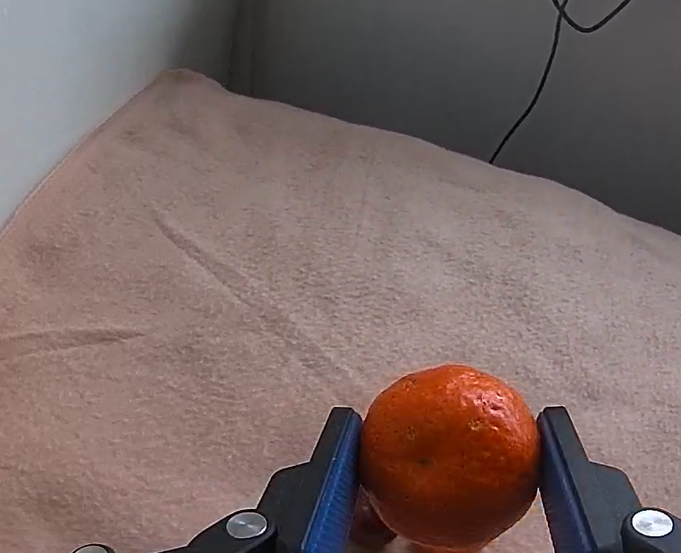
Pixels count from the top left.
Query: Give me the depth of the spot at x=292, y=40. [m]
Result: 0.456 meters
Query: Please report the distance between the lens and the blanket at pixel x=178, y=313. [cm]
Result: 21.7 centimeters
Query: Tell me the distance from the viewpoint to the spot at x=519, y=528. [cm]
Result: 17.5 centimeters
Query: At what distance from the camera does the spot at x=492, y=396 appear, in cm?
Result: 10.5 centimeters
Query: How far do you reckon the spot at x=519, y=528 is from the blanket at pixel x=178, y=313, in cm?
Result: 15.7 centimeters
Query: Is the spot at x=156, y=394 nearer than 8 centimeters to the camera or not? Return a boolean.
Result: false
